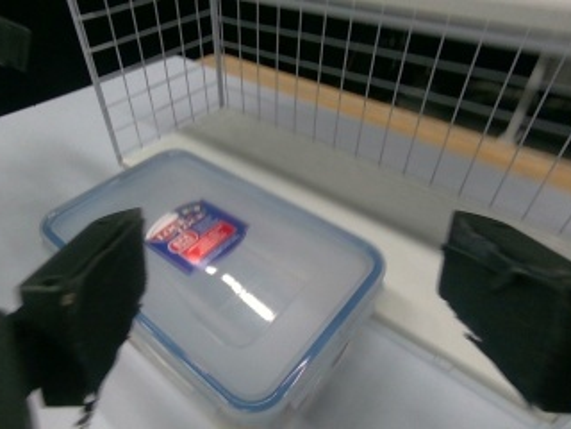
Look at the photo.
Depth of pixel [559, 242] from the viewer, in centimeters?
The camera is 31.1cm from pixel [559, 242].

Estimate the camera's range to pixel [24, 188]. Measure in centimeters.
Approximately 36.2cm.

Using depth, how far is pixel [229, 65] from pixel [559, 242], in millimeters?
Estimated: 481mm.

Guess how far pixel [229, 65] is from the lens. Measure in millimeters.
It's roughly 595mm from the lens.

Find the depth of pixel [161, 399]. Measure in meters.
Close to 0.222m.

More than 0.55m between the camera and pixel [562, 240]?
no

